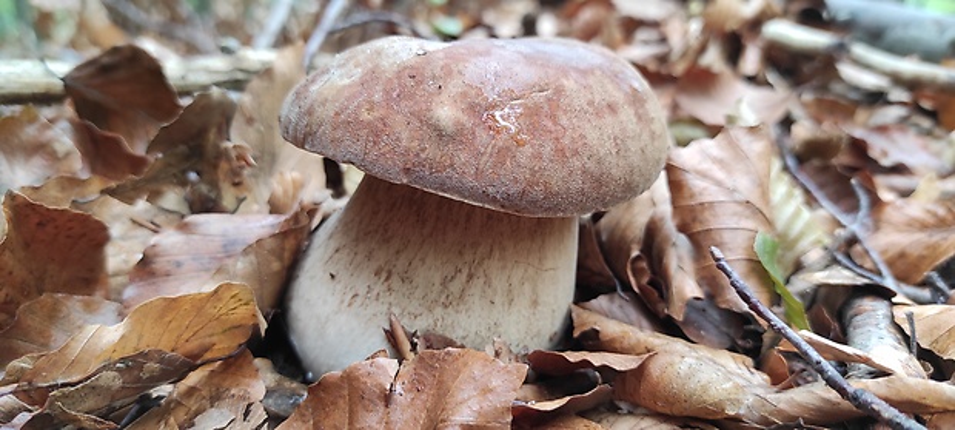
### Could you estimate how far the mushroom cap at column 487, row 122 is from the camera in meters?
0.216 metres

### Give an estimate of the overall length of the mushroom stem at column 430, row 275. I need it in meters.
0.085 metres

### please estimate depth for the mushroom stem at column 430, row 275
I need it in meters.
0.251 metres

